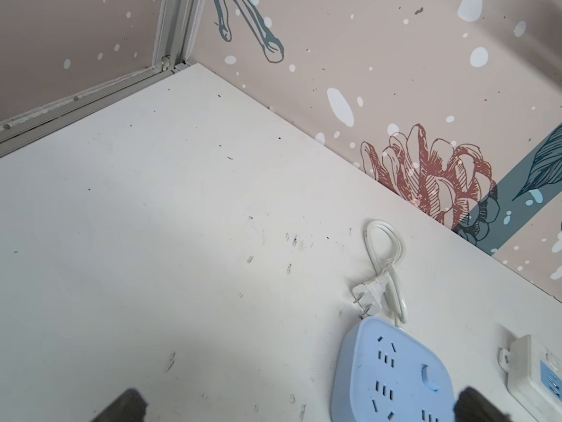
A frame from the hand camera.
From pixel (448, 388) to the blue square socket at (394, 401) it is 6.5 cm.
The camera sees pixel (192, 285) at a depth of 25.5 cm.
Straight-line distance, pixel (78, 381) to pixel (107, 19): 37.9 cm.
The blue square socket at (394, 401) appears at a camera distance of 22.8 cm.
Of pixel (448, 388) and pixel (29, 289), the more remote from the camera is pixel (448, 388).
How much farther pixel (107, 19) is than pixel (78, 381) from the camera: 21.0 cm.
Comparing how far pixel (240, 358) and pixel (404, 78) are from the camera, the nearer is pixel (240, 358).
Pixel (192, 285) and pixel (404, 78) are 40.7 cm apart.
